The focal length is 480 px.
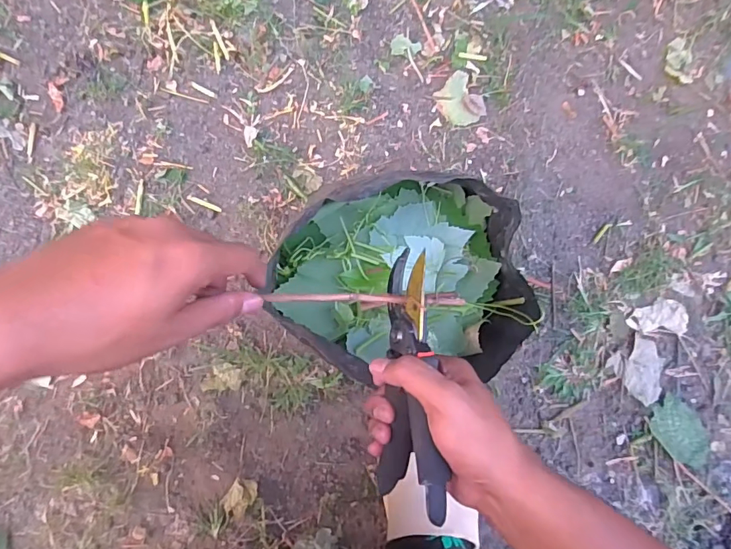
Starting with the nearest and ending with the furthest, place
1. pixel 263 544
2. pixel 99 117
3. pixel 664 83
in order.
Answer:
1. pixel 263 544
2. pixel 99 117
3. pixel 664 83

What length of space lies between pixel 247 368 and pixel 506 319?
32.9 cm

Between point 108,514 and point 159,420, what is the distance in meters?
0.121

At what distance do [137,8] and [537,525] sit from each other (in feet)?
2.529

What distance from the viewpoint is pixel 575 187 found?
676 millimetres

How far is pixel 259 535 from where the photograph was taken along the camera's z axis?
57.8cm

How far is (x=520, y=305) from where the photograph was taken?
450 millimetres

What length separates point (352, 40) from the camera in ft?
2.233

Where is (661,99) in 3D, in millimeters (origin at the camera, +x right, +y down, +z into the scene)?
(442, -262, 712)

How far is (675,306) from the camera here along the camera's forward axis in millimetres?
652

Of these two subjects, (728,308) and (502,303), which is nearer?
(502,303)

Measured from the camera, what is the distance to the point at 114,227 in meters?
0.279

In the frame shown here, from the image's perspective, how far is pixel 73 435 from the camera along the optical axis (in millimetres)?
589

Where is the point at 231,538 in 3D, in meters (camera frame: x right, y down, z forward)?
(-0.163, 0.321, 0.579)

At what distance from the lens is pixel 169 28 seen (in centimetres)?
65.6

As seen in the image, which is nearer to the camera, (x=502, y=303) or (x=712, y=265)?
(x=502, y=303)

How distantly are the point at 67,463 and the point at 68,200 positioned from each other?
0.332 metres

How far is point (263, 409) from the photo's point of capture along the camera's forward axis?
1.977 feet

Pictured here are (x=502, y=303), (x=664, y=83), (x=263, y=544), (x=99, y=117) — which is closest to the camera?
(x=502, y=303)

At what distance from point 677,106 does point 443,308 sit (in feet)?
1.787

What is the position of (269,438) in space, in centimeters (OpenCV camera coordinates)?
(-12.1, 20.7, 60.2)

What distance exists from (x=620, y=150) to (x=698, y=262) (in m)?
0.192

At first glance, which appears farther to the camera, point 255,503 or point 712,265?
point 712,265
